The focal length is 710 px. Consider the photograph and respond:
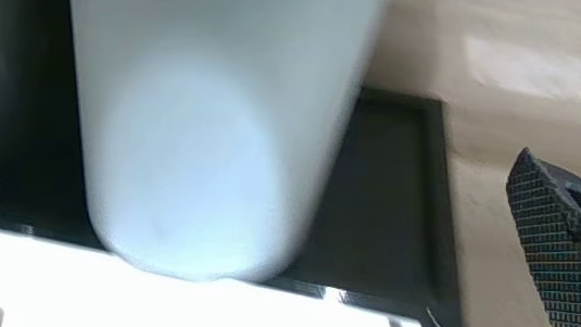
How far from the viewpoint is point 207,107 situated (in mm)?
149

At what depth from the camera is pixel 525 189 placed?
0.120m

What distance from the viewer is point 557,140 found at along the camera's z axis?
27.8 cm

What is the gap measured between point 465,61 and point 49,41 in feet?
0.495

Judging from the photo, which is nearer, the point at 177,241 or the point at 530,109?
the point at 177,241

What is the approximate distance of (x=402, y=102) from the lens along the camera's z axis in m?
0.254

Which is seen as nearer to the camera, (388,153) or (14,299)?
(14,299)

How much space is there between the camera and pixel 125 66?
148 mm

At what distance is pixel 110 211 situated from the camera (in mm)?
172

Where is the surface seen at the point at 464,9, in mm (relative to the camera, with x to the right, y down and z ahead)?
(58, -52, 254)

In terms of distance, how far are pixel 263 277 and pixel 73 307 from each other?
0.160ft

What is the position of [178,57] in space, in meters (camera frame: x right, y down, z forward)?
(-0.023, -0.021, 0.142)

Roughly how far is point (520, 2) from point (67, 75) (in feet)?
0.503

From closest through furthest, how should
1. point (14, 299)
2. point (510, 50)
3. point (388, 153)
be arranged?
1. point (14, 299)
2. point (388, 153)
3. point (510, 50)

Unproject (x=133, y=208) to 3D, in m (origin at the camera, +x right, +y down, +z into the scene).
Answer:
(-0.038, 0.011, 0.167)

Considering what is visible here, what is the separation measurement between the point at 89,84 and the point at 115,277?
1.89 inches

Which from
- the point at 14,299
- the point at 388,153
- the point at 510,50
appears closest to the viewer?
the point at 14,299

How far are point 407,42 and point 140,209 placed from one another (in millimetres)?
134

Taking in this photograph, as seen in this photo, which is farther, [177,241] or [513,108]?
[513,108]

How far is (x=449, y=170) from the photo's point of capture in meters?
0.229

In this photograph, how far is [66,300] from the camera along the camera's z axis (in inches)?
6.37

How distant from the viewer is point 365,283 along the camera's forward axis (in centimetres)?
18.8

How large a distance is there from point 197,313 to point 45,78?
0.244 feet
